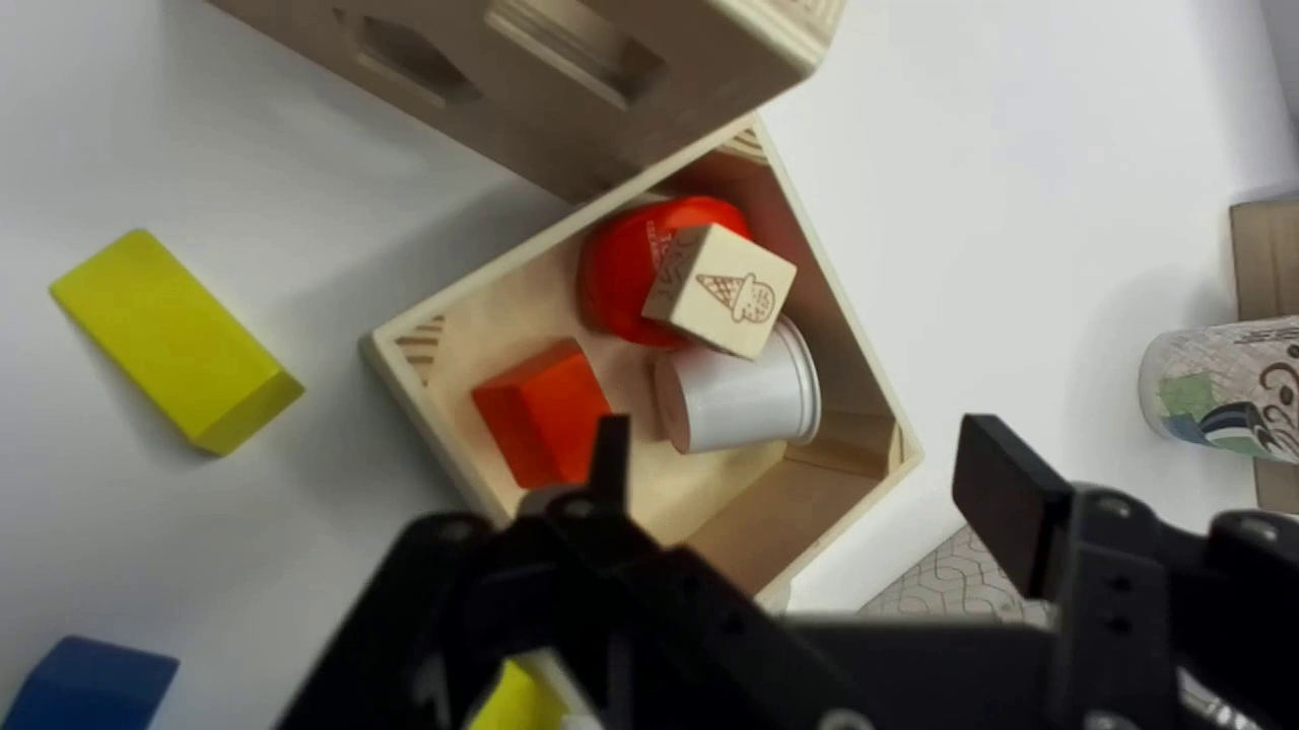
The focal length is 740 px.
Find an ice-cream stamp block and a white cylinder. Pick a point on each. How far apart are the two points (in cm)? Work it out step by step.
Ice-cream stamp block: pixel (740, 295), depth ~ 22.6 cm
White cylinder: pixel (746, 396), depth ~ 25.0 cm
Offset across the image ~ 3.2 cm
Depth offset = 25.0 - 22.6 = 2.4 cm
Distance = sqrt(offset across the image**2 + depth offset**2) = sqrt(3.2**2 + 2.4**2) = 4.0 cm
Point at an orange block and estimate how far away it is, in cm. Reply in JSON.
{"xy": [548, 411], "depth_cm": 23.0}
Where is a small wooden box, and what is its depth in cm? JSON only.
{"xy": [797, 518], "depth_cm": 26.8}
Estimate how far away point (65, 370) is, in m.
0.203
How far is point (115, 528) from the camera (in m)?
0.210
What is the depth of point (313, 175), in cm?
22.8
